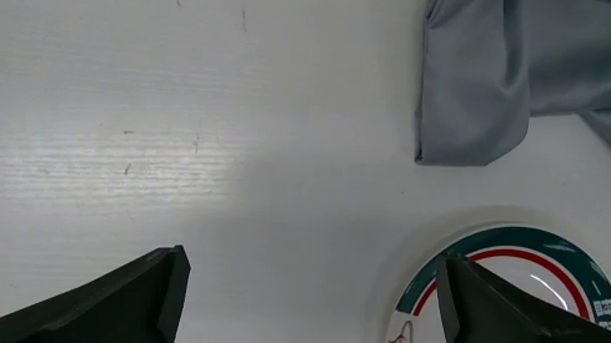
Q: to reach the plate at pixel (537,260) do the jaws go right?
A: Yes.
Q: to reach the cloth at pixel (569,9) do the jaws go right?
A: Yes.
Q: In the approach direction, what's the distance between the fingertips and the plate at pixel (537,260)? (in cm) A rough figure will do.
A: 13 centimetres.
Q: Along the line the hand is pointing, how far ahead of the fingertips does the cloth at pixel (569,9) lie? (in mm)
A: 269 millimetres.
